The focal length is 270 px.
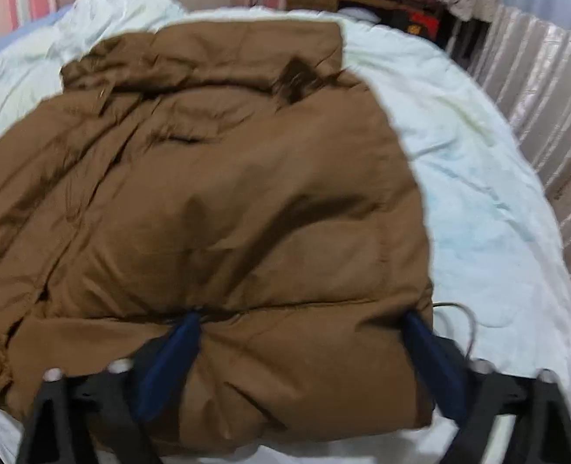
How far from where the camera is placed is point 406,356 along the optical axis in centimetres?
8.9

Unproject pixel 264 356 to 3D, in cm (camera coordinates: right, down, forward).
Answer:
(-0.8, 4.5, 9.0)

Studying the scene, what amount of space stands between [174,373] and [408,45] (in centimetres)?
78.9

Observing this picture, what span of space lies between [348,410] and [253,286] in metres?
0.060

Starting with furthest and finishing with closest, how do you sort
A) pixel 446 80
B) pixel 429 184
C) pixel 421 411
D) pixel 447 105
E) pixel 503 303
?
1. pixel 446 80
2. pixel 447 105
3. pixel 429 184
4. pixel 503 303
5. pixel 421 411

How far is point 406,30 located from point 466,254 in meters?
1.904

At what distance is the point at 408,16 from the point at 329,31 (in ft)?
5.386

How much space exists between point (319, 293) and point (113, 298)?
0.092 m

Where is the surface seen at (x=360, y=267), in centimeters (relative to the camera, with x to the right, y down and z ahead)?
(2.8, 1.3, 9.8)

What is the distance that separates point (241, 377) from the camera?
8.7cm

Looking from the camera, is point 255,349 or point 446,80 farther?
point 446,80

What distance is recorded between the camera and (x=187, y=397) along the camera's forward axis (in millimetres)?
84

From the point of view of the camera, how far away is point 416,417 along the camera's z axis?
0.259 ft

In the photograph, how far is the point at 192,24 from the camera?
11.40 inches

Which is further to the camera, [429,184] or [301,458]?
[429,184]

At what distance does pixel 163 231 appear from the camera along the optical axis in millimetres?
99

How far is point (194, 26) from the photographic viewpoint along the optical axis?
285 mm

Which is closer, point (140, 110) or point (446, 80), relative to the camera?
point (140, 110)

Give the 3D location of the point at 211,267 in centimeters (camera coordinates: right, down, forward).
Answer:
(-2.9, 1.4, 10.3)

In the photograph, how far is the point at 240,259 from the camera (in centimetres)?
10.2

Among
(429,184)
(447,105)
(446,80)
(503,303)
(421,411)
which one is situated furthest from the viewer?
(446,80)

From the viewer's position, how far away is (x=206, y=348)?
0.326 feet

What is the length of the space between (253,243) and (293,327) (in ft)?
0.114
